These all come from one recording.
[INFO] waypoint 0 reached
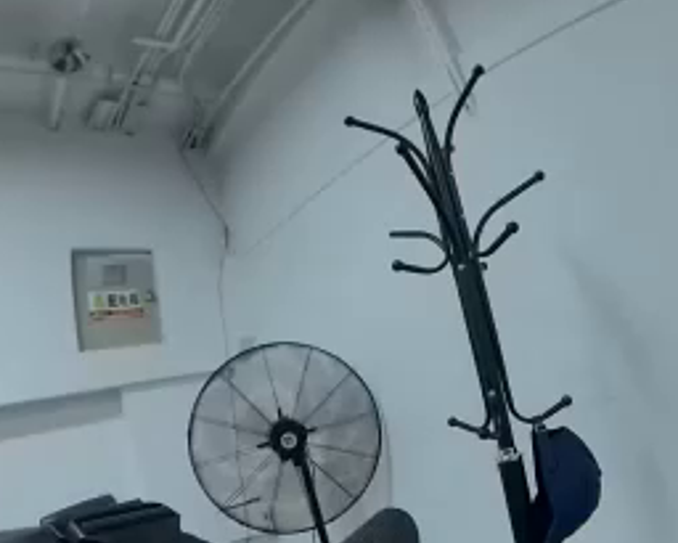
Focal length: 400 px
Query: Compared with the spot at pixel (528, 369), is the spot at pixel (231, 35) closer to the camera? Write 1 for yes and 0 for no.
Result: 0
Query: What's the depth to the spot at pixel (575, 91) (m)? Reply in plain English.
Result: 1.15 m.
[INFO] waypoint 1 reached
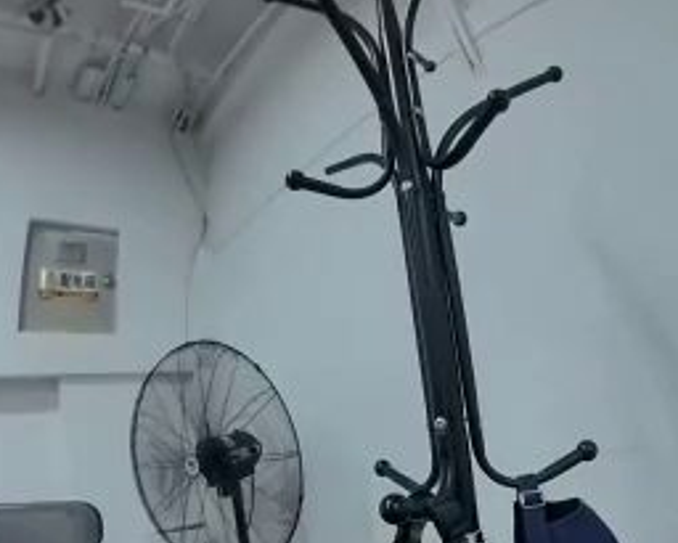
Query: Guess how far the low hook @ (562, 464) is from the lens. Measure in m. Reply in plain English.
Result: Depth: 0.32 m.
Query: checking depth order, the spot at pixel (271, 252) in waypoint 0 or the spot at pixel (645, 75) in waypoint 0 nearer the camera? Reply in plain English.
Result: the spot at pixel (645, 75) in waypoint 0
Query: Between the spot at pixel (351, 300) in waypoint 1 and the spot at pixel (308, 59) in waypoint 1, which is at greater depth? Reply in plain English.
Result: That would be the spot at pixel (308, 59) in waypoint 1.
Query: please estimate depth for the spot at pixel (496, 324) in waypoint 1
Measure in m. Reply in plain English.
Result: It's roughly 0.93 m from the lens.
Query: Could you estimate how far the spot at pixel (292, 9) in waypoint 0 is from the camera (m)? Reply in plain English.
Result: It's roughly 2.10 m from the lens.
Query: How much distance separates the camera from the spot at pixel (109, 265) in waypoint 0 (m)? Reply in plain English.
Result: It's roughly 2.31 m from the lens.
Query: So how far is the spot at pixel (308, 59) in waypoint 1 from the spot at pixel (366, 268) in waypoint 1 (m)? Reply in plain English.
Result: About 1.16 m.
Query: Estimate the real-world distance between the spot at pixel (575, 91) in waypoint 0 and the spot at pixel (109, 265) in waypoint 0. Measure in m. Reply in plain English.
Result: Straight line: 2.44 m.
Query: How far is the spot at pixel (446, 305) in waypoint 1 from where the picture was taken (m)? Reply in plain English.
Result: Around 0.39 m.
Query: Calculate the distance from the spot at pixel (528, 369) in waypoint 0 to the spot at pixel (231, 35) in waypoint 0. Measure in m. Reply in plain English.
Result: 2.33 m
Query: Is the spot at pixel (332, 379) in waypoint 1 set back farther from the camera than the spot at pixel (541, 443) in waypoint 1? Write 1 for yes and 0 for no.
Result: 1
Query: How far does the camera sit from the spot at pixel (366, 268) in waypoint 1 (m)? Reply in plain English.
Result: It's 1.35 m away.
